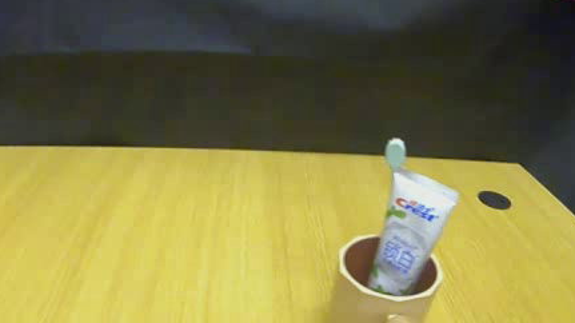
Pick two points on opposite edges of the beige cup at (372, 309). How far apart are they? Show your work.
Real size ≈ 6.3 cm
Edge pixels: (329, 302), (423, 319)
Apparent size = sqrt((423 - 329)^2 + (319 - 302)^2) = 96 px
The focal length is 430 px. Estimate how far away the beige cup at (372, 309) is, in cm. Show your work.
Depth = focal length * real size / apparent size = 430 * 6.3 / 96 = 28.2 cm
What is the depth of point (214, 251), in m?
0.407
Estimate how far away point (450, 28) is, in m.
0.488
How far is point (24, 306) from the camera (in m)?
0.304
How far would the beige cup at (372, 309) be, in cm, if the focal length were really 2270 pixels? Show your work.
Depth = focal length * real size / apparent size = 2270 * 6.3 / 96 = 149.0 cm
